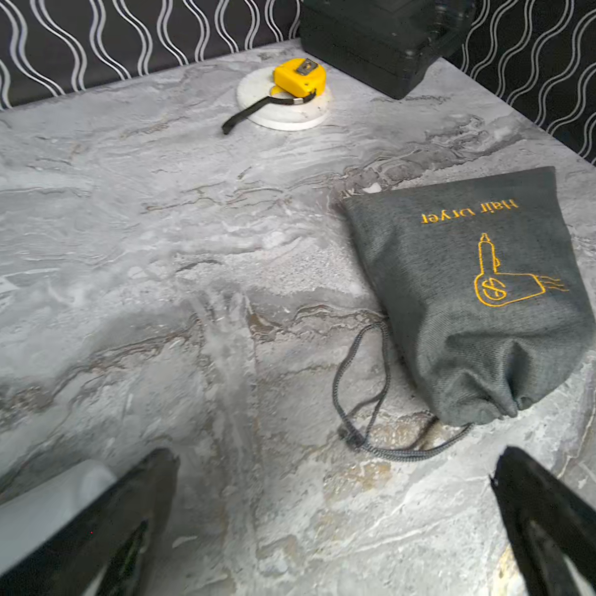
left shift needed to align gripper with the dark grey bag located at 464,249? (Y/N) N.
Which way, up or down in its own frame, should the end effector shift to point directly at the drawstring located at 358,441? Down.
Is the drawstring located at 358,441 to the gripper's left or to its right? Right.
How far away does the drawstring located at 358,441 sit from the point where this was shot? Approximately 24.4 centimetres.
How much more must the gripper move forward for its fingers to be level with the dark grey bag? Approximately 19.5 centimetres.
